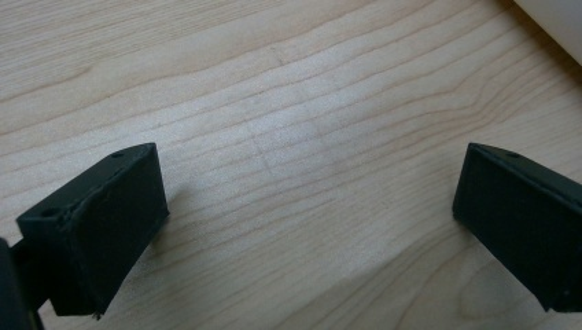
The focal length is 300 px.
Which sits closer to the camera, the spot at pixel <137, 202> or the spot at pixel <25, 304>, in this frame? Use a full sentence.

Of the spot at pixel <137, 202> and the spot at pixel <25, 304>, the lower depth value goes to the spot at pixel <25, 304>.

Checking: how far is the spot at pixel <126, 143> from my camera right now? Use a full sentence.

The range from the camera to the spot at pixel <126, 143> is 10.4 cm.

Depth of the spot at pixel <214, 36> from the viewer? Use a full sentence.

The distance between the lens and the spot at pixel <214, 36> is 12.2 cm.

